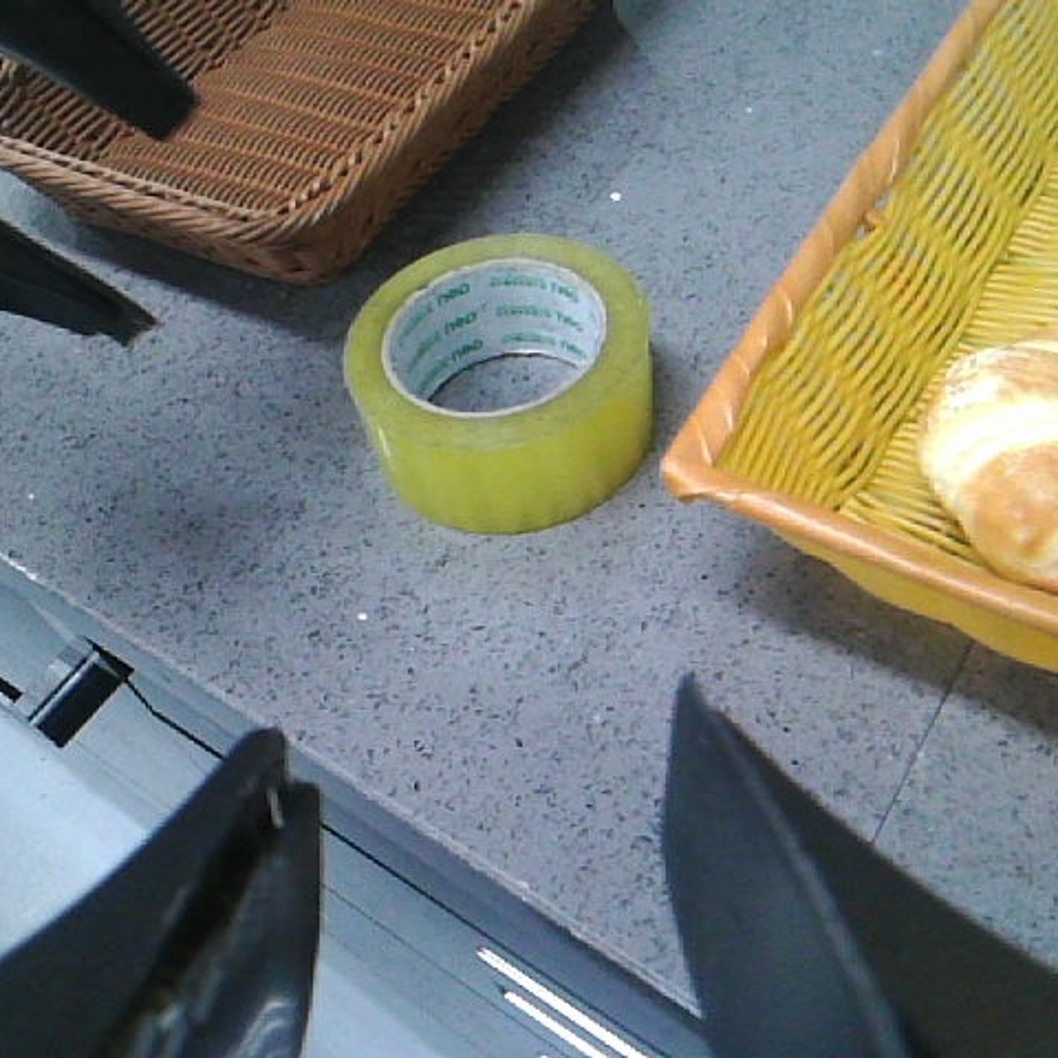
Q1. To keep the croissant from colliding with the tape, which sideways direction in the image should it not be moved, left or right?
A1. left

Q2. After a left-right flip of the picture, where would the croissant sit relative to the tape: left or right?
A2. left

